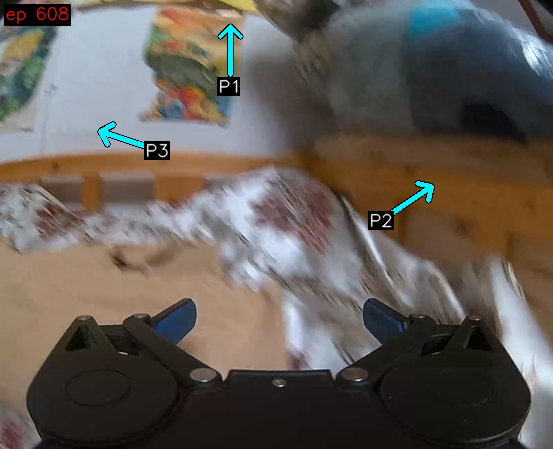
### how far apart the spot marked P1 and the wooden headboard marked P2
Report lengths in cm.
65.8 centimetres

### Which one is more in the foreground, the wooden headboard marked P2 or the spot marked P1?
the wooden headboard marked P2

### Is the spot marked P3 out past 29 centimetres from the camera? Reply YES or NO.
YES

